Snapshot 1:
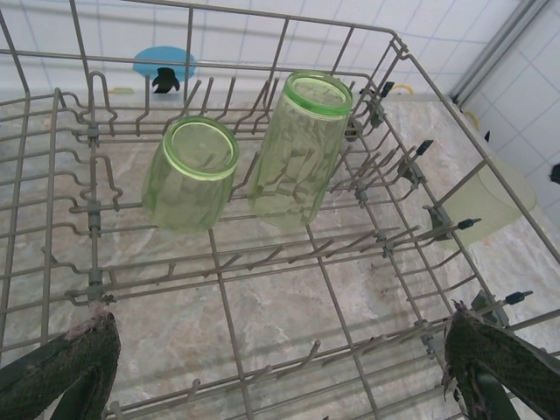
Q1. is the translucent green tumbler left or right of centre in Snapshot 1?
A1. left

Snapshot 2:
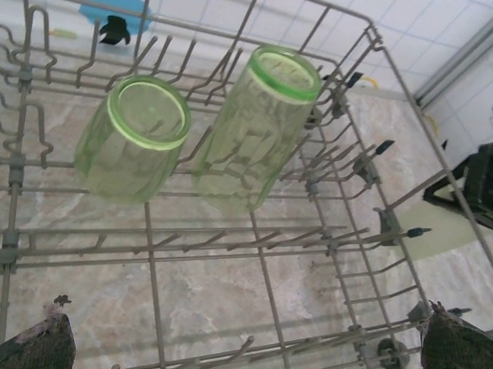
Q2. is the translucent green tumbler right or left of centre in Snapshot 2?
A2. left

